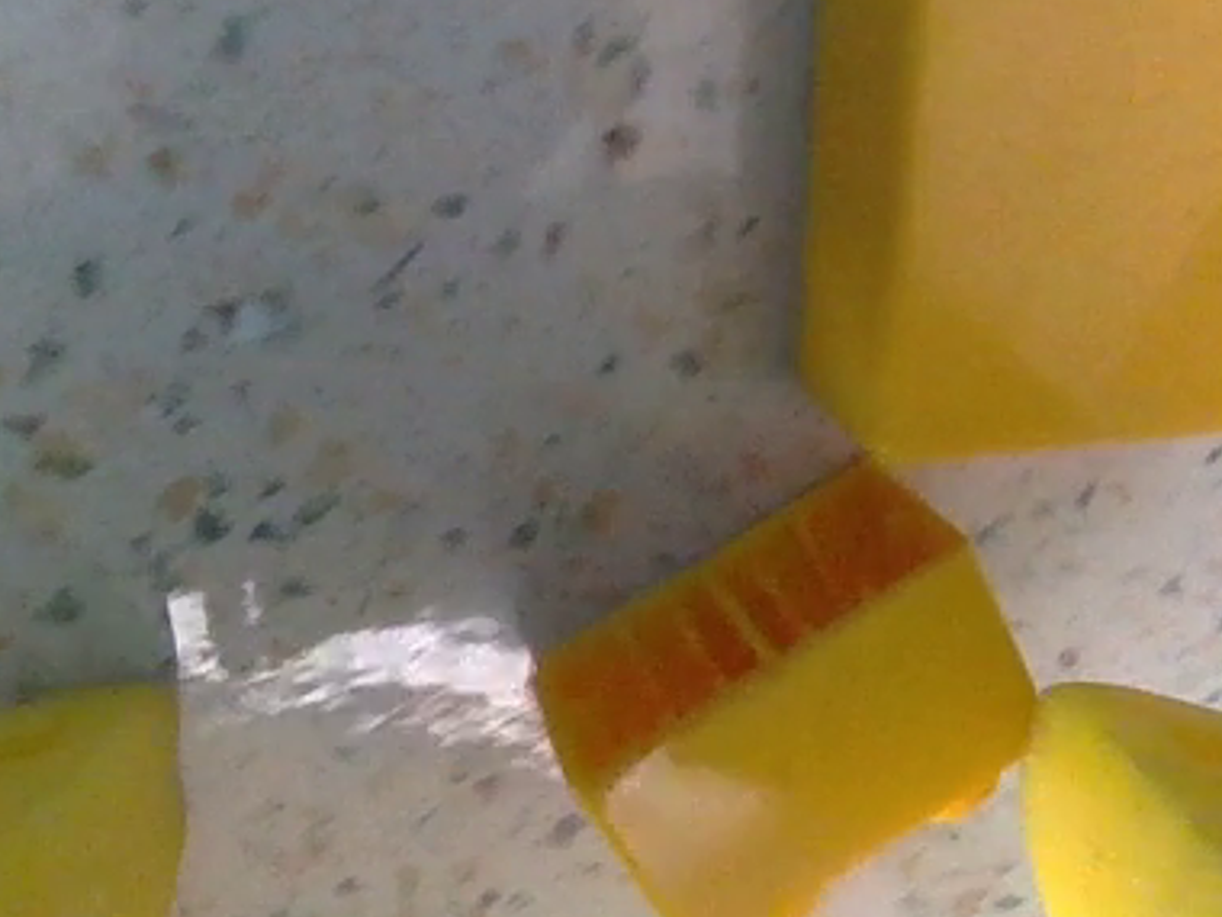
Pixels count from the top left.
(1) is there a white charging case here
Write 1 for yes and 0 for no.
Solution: 0
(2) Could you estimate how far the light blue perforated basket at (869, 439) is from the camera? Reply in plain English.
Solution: I don't see a light blue perforated basket.
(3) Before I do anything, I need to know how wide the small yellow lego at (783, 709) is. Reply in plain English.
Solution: The physical width of the small yellow lego at (783, 709) comes out to 3.2 centimetres.
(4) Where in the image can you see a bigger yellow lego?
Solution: (1088, 139)
